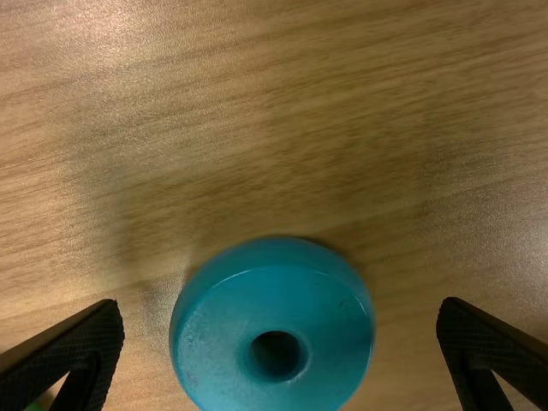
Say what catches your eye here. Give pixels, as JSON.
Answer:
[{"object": "light blue ring", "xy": [275, 342]}]

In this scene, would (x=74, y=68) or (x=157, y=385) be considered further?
(x=157, y=385)

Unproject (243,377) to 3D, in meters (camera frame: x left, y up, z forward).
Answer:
(0.010, -0.050, 0.096)

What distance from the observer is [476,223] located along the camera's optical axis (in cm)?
10.8

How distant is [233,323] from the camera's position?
90 mm

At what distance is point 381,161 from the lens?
0.328 feet

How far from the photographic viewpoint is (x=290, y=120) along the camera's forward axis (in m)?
0.095

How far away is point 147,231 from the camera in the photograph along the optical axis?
10.1cm

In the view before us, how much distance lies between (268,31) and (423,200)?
6.8 cm

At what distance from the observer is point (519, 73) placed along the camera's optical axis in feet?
0.313

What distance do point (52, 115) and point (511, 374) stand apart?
0.120 meters

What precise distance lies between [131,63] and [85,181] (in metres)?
0.036

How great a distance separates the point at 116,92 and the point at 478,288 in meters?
0.131

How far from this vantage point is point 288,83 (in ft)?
0.301

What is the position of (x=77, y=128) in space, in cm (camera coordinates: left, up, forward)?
(5.5, 2.1, 9.1)

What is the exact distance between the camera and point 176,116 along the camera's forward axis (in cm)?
9.2

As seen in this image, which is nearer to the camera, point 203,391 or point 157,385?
point 203,391

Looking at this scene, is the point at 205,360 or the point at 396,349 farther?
the point at 396,349
